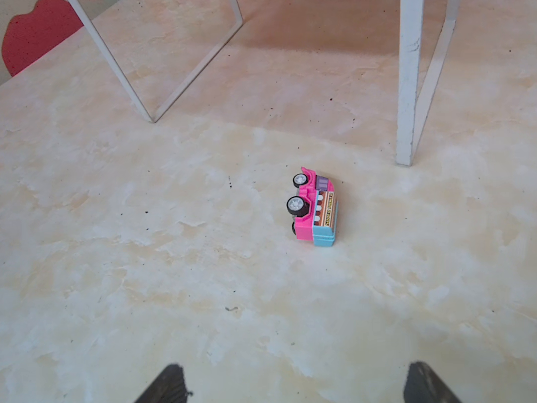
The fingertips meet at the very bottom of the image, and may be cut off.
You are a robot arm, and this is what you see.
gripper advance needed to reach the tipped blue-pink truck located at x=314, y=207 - 14 centimetres.
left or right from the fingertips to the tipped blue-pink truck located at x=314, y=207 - Right.
